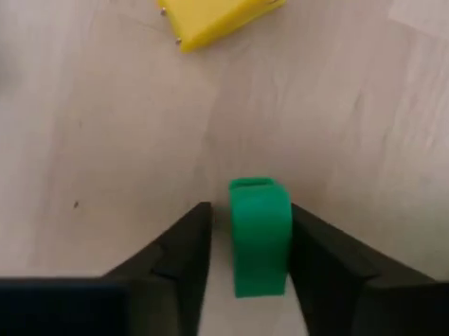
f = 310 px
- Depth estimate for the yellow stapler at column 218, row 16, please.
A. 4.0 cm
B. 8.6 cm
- B
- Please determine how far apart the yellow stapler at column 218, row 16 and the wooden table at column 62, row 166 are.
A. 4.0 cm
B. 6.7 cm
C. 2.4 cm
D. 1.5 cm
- B
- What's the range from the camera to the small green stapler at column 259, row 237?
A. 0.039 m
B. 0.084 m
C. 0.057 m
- B
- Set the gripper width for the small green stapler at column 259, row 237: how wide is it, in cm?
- 1.7 cm
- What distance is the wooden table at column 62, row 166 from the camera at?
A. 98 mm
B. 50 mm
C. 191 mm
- A
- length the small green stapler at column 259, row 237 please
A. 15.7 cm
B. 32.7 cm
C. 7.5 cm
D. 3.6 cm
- D
